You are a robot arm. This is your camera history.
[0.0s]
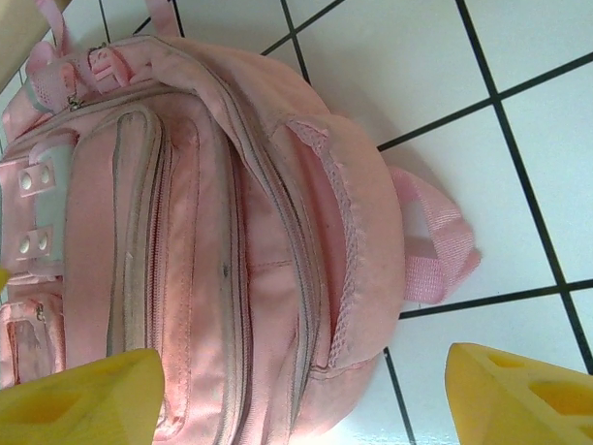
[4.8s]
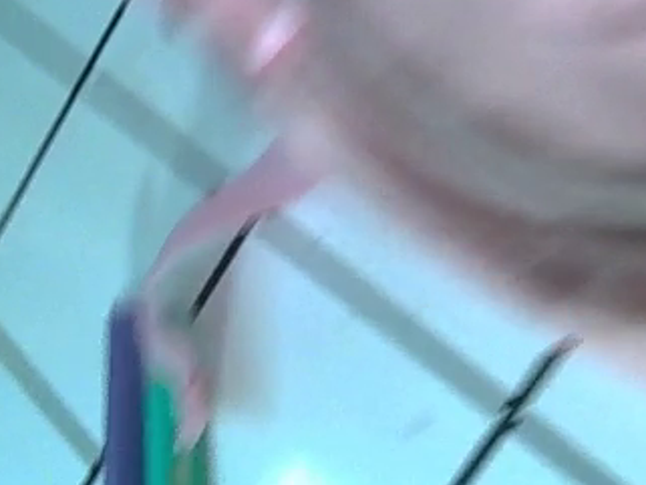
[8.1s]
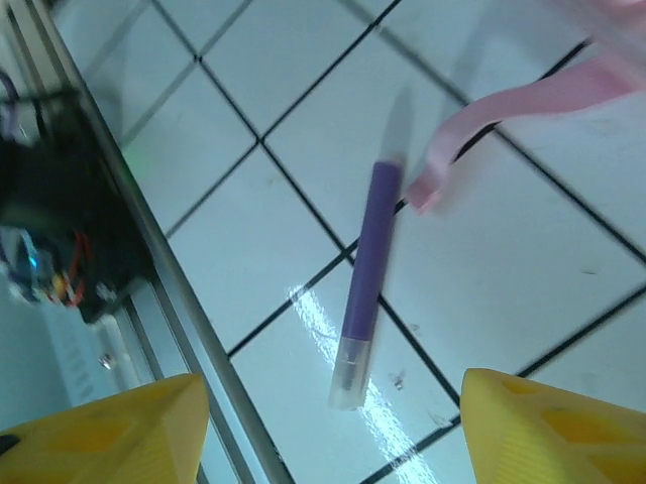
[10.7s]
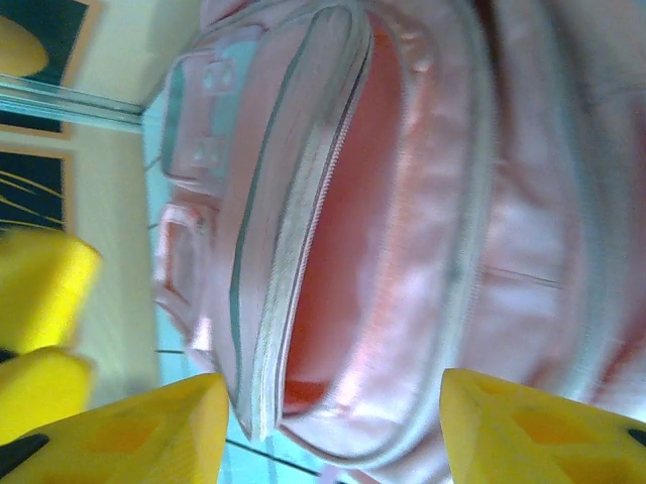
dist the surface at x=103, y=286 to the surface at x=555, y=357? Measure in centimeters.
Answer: 69.8 cm
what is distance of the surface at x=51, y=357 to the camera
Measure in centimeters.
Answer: 11.4 cm
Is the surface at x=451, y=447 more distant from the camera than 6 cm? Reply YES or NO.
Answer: YES
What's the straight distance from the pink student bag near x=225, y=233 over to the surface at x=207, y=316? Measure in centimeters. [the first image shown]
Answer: 4.6 cm
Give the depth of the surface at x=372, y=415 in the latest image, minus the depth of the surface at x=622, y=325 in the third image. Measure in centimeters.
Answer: 3.5 cm
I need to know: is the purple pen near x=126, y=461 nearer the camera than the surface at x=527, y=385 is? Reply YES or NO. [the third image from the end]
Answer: NO
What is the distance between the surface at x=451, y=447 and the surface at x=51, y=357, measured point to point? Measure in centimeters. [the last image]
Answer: 11.0 cm
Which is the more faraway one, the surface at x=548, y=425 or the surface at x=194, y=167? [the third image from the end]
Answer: The surface at x=194, y=167
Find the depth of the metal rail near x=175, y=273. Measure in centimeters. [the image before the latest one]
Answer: 27.5 cm
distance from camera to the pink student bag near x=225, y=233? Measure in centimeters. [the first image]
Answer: 21.1 cm
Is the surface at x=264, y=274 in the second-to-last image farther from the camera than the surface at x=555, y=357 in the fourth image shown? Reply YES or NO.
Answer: YES
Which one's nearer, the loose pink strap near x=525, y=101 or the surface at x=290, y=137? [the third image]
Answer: The loose pink strap near x=525, y=101
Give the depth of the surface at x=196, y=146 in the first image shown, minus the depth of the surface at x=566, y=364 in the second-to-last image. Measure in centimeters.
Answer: 5.6 cm
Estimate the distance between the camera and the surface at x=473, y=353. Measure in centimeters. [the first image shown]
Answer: 8.1 cm
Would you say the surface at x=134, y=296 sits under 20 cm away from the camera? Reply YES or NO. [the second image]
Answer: NO
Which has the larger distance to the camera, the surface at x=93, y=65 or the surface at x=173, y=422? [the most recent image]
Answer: The surface at x=93, y=65
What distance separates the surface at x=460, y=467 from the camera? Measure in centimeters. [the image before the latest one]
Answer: 18.0 cm
